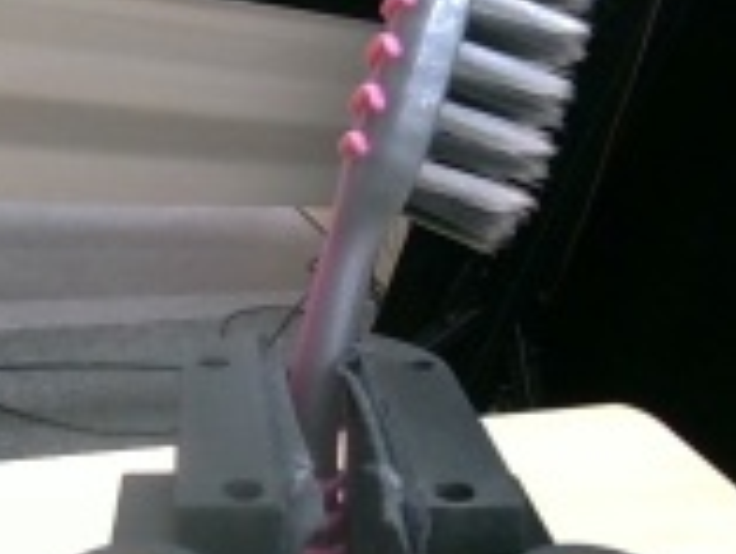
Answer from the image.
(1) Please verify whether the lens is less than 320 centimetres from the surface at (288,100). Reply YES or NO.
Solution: YES
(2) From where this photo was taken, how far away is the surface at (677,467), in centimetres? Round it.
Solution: 62 centimetres
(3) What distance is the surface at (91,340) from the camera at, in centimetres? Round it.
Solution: 171 centimetres
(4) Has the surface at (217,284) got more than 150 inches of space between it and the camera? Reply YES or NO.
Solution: NO
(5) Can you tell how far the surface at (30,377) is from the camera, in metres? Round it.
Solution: 1.55 metres
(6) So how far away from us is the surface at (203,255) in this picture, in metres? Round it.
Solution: 1.98 metres
